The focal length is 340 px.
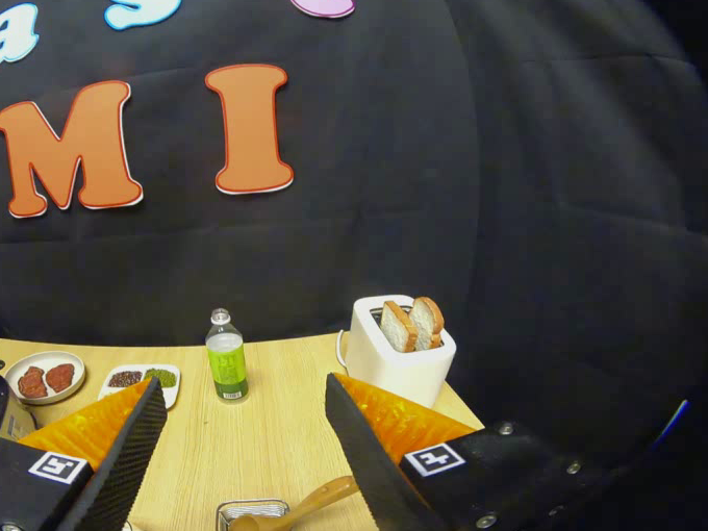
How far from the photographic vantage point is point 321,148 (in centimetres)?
67.4

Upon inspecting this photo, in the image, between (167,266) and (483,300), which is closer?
(167,266)

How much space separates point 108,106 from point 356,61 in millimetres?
561

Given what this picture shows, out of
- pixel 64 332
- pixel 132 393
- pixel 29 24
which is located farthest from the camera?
pixel 64 332

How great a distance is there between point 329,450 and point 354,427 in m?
0.408

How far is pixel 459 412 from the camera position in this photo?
51.7 cm

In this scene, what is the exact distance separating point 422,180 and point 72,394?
94.7 centimetres

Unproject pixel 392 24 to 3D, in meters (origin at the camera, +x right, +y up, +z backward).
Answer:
(0.163, 0.653, -0.635)

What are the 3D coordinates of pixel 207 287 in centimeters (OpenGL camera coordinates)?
(-32.5, -6.2, -70.1)

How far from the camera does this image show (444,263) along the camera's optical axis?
0.896 m

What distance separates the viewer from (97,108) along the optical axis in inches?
18.17

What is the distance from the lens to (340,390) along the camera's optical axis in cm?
14.0

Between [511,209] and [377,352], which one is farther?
[511,209]

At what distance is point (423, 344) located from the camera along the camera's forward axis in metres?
0.484

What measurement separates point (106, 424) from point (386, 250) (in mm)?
761

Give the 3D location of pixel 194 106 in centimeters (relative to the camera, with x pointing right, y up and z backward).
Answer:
(-30.0, 36.5, -54.5)

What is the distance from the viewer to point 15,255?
49.2cm

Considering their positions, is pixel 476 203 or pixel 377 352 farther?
pixel 476 203

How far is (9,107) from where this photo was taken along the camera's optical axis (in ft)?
1.165

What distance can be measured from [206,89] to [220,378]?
63.2cm

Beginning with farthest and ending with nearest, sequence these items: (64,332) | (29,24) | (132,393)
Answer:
(64,332) → (29,24) → (132,393)

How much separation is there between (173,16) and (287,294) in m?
0.778

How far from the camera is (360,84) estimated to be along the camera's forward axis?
65.6 centimetres
